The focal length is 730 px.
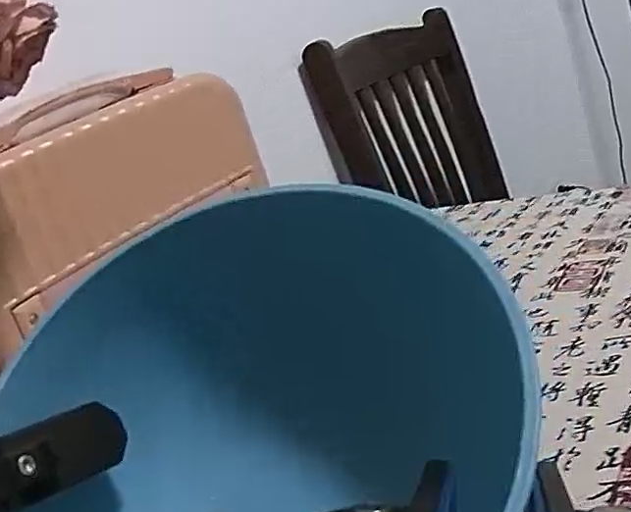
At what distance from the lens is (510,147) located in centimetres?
157.9

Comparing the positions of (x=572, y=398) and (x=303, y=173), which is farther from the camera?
(x=303, y=173)

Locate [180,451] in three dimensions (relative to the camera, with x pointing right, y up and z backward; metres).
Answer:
(-0.042, -0.057, -0.211)

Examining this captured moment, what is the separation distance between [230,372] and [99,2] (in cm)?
69.9

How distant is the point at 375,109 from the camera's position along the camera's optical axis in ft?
3.67

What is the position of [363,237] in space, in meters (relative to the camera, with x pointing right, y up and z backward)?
(0.012, 0.005, -0.189)

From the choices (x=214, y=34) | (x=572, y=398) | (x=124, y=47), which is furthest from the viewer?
(x=214, y=34)

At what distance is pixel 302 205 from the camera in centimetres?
19.7

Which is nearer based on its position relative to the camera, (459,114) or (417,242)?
(417,242)

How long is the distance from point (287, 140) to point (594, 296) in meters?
0.58

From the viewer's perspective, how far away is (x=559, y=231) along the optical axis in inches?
26.84

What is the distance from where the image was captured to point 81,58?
0.77 metres

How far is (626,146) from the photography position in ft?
6.01

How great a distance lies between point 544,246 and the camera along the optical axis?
657 millimetres

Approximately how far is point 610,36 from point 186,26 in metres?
1.28

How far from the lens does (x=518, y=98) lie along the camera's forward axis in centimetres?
163.9

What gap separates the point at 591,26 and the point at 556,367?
1.57m

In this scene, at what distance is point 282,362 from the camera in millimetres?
212

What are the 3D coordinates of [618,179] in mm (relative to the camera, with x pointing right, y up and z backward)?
(829, 223, -1890)

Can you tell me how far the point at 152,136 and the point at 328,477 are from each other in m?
0.45

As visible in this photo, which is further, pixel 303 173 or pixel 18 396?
pixel 303 173

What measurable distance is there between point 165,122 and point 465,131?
2.659ft

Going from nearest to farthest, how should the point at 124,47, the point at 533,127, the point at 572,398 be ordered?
the point at 572,398 → the point at 124,47 → the point at 533,127
